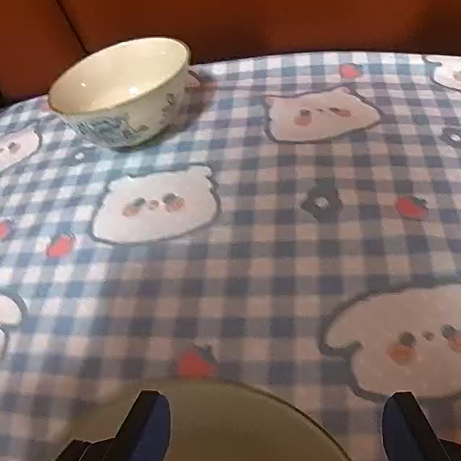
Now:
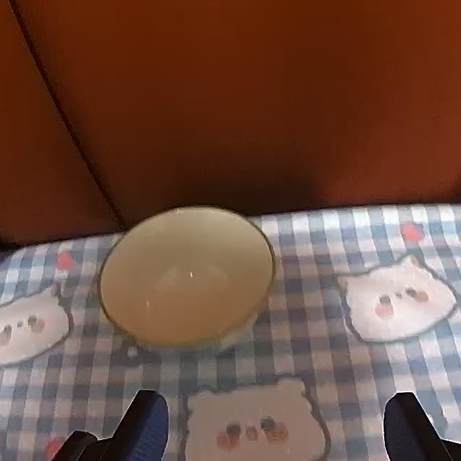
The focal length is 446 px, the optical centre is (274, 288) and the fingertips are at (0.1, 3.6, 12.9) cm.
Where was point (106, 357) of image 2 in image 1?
[58, 161]
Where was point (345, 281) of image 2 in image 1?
[272, 100]
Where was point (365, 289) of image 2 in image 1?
[289, 106]
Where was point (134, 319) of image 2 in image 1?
[69, 102]
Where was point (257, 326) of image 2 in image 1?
[184, 131]
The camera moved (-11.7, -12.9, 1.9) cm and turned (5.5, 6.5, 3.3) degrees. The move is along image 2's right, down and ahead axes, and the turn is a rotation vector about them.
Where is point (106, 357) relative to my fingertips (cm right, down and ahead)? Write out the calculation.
In image 1: (58, 161)
Lens distortion: too large to triangulate
Depth ≈ 34.3 cm
Right of the camera ≈ -13.7 cm
Down from the camera ≈ 5.7 cm
From the fingertips = (right, down, depth) - fingertips = (-13.7, 5.7, 34.3) - (0.1, 3.6, 12.9) = (-13.8, 2.1, 21.4) cm
Between the fingers? no
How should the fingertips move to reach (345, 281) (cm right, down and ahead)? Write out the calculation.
In image 1: (272, 100)
Lens distortion: too large to triangulate
Depth ≈ 38.2 cm
Right of the camera = (x - centre x) * depth / focal length = (345 - 274) * 38.2 / 446 = 6.1 cm
Down from the camera = (y - centre y) * depth / focal length = (281 - 288) * 38.2 / 446 = -0.6 cm
From the fingertips = (right, down, depth) - fingertips = (6.1, -0.6, 38.2) - (0.1, 3.6, 12.9) = (6.0, -4.2, 25.3) cm
Between the fingers? no
